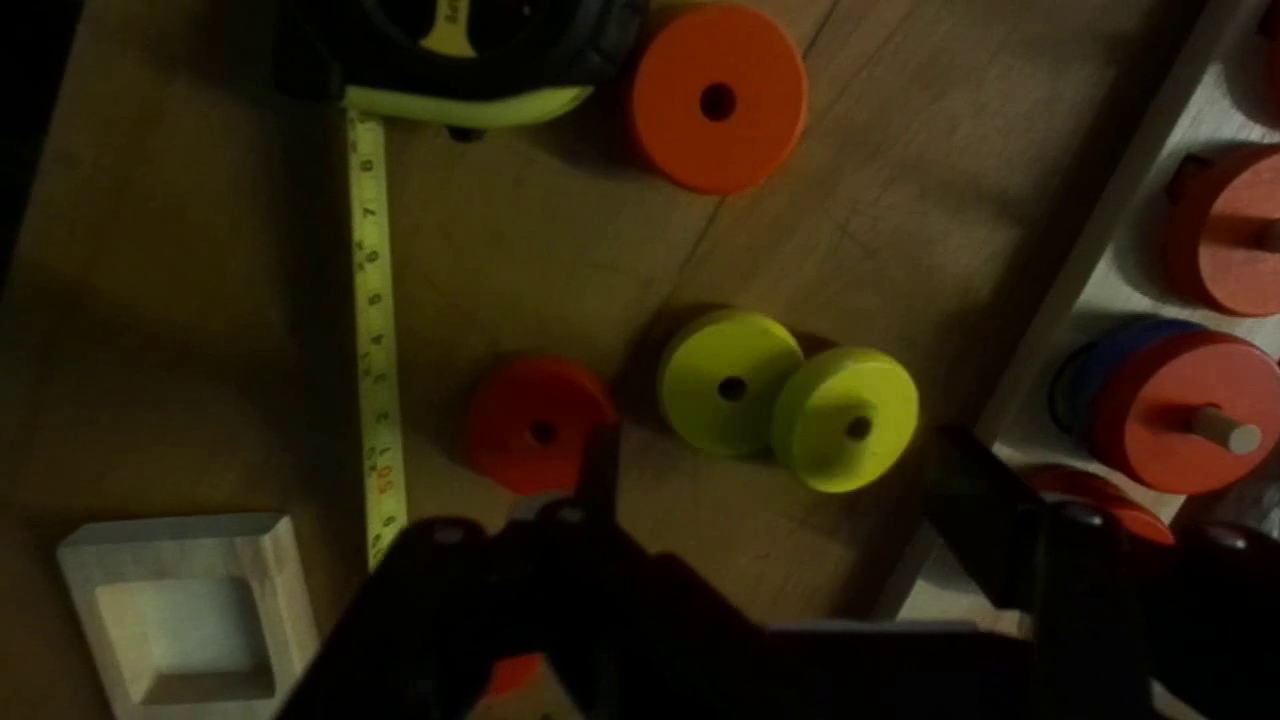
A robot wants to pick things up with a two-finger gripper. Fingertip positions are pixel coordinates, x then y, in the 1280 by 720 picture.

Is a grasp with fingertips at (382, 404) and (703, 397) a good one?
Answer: No

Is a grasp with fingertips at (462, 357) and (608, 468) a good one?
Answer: Yes

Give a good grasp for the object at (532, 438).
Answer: [[431, 383], [643, 451]]

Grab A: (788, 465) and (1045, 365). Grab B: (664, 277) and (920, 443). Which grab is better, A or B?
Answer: B

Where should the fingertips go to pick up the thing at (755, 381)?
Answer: [[749, 490], [813, 280]]

